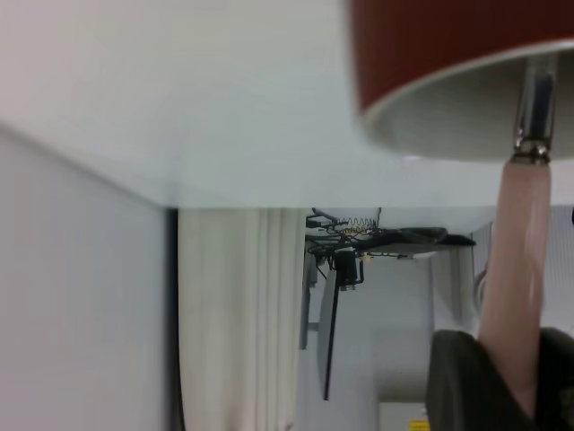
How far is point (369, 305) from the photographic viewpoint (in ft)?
7.81

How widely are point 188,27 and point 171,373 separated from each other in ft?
2.11

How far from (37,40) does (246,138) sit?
16.6 centimetres

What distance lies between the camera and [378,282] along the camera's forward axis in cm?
239.3

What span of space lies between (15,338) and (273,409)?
1.741 ft

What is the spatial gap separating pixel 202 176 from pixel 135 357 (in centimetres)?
26.7

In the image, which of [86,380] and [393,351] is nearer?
[86,380]

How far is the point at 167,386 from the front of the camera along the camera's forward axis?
78.4 centimetres

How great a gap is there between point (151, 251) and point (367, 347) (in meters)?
1.81

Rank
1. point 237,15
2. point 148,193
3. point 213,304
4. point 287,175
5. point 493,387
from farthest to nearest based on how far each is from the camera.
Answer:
point 213,304 > point 148,193 > point 287,175 > point 237,15 > point 493,387

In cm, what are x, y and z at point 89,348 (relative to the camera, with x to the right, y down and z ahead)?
(-19.1, 12.8, 54.6)

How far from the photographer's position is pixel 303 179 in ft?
1.73

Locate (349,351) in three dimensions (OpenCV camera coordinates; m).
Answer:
(0.289, 0.566, 2.354)

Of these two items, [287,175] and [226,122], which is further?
[287,175]

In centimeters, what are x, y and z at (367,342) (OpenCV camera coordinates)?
(36.8, 53.1, 236.8)

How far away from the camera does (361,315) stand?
2372 millimetres

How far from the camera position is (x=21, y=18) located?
0.823 feet

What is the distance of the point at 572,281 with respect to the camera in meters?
1.57

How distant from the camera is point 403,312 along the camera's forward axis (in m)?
2.39

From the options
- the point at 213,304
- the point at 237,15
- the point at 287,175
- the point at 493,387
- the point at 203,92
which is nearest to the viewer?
the point at 493,387

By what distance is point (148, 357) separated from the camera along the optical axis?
706mm
